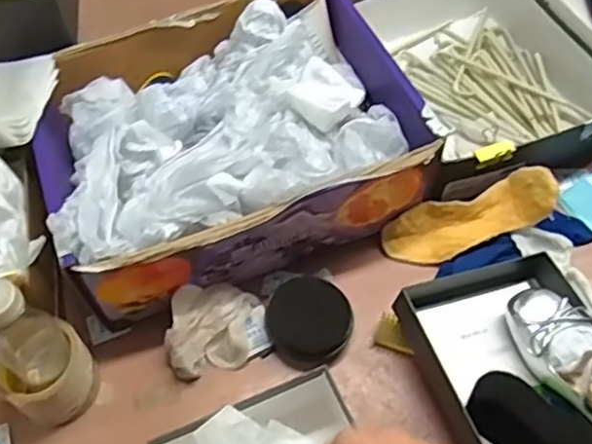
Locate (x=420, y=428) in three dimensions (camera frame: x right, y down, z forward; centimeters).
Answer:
(12.5, 20.9, 66.5)

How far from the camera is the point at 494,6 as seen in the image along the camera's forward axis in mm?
945

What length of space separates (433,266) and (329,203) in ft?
0.54

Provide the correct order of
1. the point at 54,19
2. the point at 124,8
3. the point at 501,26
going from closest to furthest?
the point at 54,19, the point at 501,26, the point at 124,8

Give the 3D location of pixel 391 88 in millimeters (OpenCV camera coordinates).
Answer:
(107, -150, 736)

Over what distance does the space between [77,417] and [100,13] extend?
0.79m

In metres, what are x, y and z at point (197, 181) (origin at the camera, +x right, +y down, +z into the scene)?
(-0.100, -0.041, 0.647)

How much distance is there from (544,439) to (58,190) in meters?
0.53

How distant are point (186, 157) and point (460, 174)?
1.001 feet

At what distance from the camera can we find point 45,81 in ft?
2.23

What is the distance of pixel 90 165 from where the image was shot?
2.061 feet

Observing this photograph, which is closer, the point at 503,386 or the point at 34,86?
the point at 503,386

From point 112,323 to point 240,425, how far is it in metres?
0.23

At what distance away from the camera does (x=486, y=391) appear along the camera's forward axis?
23.33 inches

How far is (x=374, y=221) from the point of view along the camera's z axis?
2.439ft

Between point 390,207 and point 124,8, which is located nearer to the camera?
point 390,207

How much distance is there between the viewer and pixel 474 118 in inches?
33.59

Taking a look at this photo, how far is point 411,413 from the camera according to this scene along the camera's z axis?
67.0 centimetres

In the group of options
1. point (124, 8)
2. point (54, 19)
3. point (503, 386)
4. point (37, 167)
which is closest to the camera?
point (503, 386)

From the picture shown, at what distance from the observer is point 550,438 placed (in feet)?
1.87

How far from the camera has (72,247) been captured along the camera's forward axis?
599 millimetres

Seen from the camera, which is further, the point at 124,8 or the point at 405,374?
the point at 124,8

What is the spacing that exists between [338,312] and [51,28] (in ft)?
1.53
